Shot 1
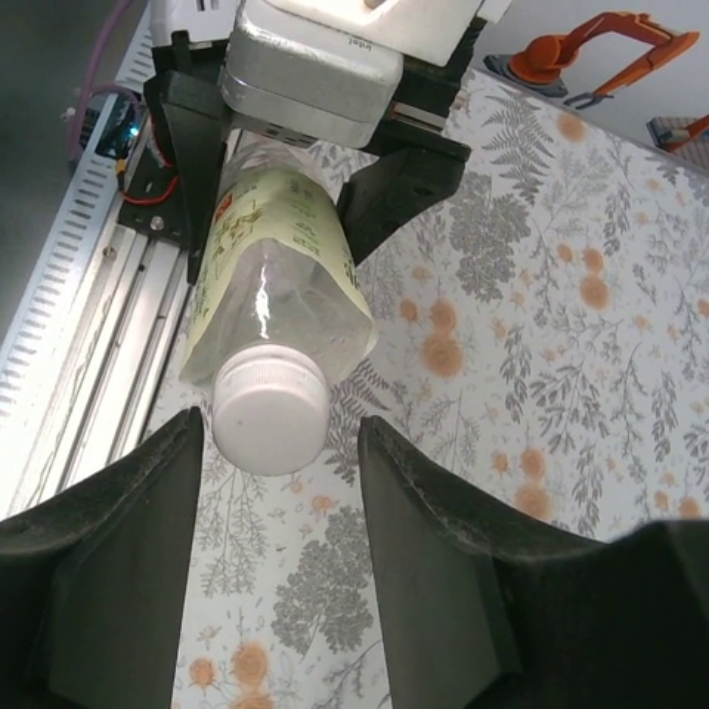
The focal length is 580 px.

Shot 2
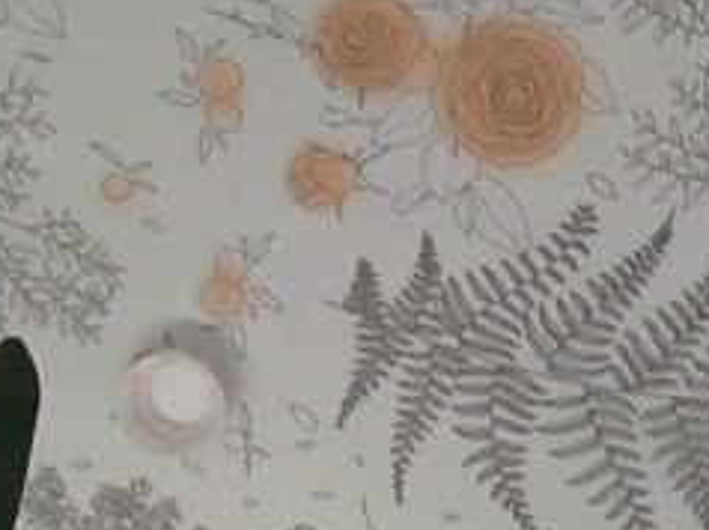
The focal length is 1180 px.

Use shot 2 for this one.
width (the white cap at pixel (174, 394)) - 1 inch.
